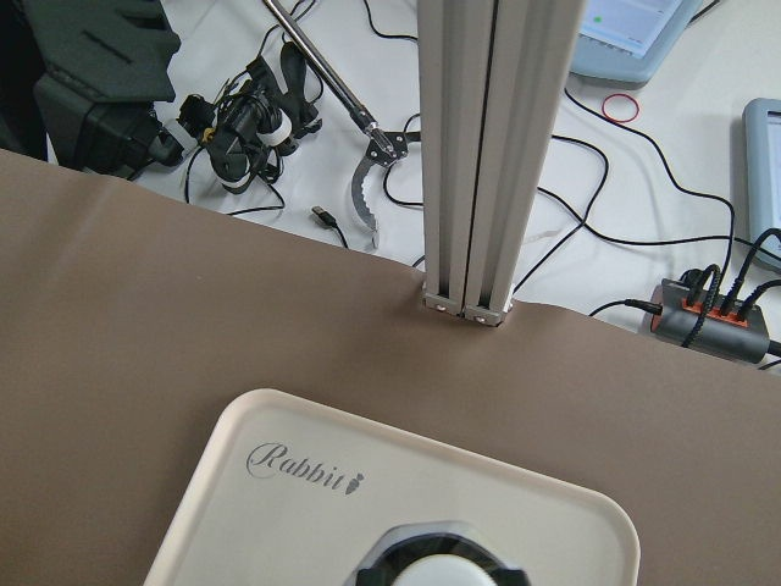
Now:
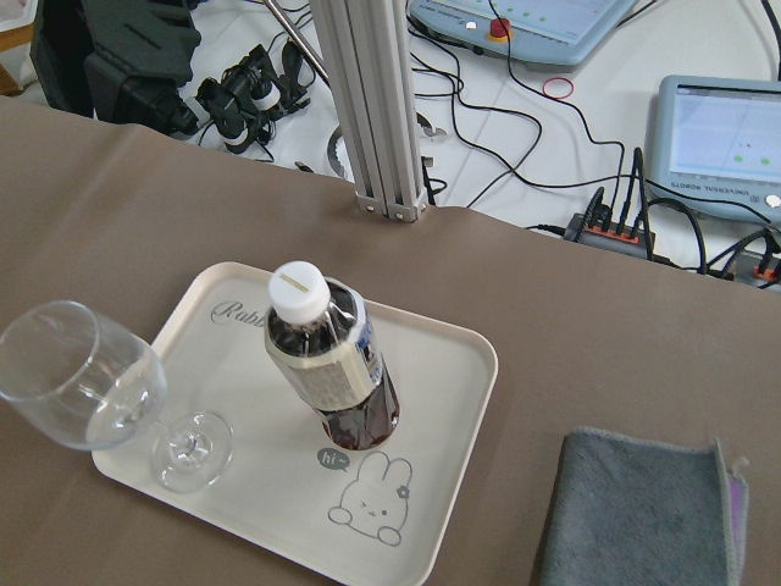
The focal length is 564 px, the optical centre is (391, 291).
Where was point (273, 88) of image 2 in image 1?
[284, 118]
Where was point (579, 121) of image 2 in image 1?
[655, 156]
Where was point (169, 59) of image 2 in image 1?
[144, 76]
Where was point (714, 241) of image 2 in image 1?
out of view
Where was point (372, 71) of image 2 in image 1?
[497, 188]
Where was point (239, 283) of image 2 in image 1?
[280, 416]
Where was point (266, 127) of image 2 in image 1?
[273, 161]
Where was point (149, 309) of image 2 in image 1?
[162, 455]
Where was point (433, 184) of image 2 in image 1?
hidden
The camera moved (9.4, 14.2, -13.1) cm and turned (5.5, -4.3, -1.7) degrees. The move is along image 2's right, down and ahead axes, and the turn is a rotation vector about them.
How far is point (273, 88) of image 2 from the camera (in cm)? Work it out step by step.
Same point in image 1: (284, 118)
Lens distortion: small
Corrected for the turn = (284, 118) rotated by (-5.5, 4.3, 1.7) degrees = (334, 175)
Disparity in y = 175 − 88 = 87 px
Pixels from centre = 175 − 291 = -116 px
Depth = (focal length × move down − pixels from centre × move ahead) ÷ disparity = (564 × 14.2 − (-116) × (-13.1)) ÷ 87 = (8008.8 − 1519.6) ÷ 87 = 6489.2 ÷ 87 = 74.6 cm
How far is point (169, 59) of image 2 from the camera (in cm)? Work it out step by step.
Same point in image 1: (144, 76)
Lens distortion: small
Corrected for the turn = (144, 76) rotated by (-5.5, 4.3, 1.7) degrees = (205, 135)
Disparity in y = 135 − 59 = 76 px
Pixels from centre = 135 − 291 = -156 px
Depth = (focal length × move down − pixels from centre × move ahead) ÷ disparity = (564 × 14.2 − (-156) × (-13.1)) ÷ 76 = (8008.8 − 2043.6) ÷ 76 = 5965.2 ÷ 76 = 78.5 cm
